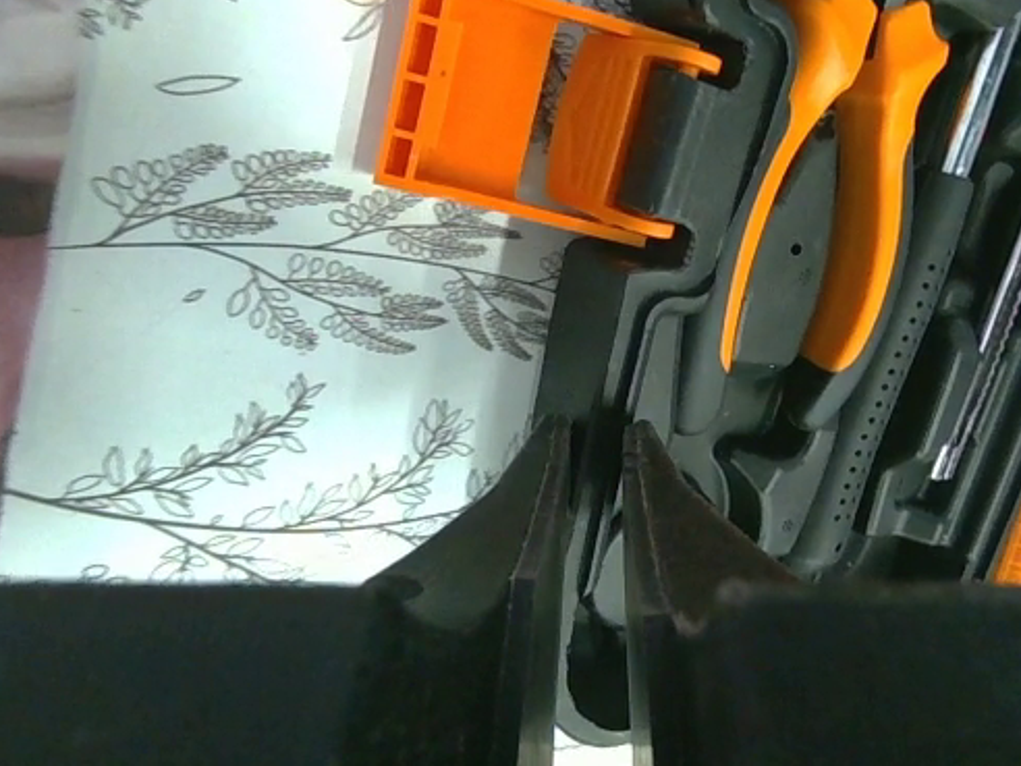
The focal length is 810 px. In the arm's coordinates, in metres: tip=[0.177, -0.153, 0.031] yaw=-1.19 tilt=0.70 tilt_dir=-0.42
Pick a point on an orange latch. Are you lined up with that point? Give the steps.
Orange latch: at (480, 32)
Going straight down, the gripper lands at: (530, 379)
Error right in the picture ≈ -0.010 m
Error up in the picture ≈ 0.070 m
Picture right, in the arm's axes = (cos(yaw), sin(yaw)) = (cos(-1.19), sin(-1.19)) = (0.372, -0.928)
Picture up, in the arm's axes = (-sin(yaw), cos(yaw)) = (0.928, 0.372)
Move = error right × picture right + error up × picture up = -0.010 × (0.372, -0.928) + 0.070 × (0.928, 0.372) = (0.061, 0.035) m
New position = tip + move = (0.177, -0.153) + (0.061, 0.035) = (0.238, -0.118) m
Distance to move = √(0.061² + 0.035²) = 0.070 m
Lined up (within 0.02 m)? 0.070 ≥ 0.02, so no
